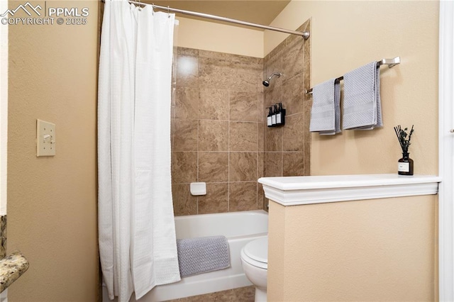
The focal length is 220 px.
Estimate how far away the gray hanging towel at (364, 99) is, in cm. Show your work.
Edge pixels: (362, 65), (362, 129)
Actual size: about 35.8 cm
Size in the image = 129 - 65 = 64 px
Distance = focal length * actual size / size in the image = 220 * 35.8 / 64 = 123.1 cm
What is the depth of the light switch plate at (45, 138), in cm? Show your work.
Edge pixels: (45, 121), (45, 156)
Actual size: about 12.1 cm
Size in the image = 156 - 121 = 35 px
Distance = focal length * actual size / size in the image = 220 * 12.1 / 35 = 76.1 cm
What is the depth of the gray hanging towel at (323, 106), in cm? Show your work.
Edge pixels: (325, 81), (325, 134)
Actual size: about 36.6 cm
Size in the image = 134 - 81 = 53 px
Distance = focal length * actual size / size in the image = 220 * 36.6 / 53 = 151.9 cm
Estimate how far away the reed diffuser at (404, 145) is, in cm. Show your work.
Edge pixels: (400, 125), (400, 175)
Actual size: about 23.0 cm
Size in the image = 175 - 125 = 50 px
Distance = focal length * actual size / size in the image = 220 * 23.0 / 50 = 101.2 cm
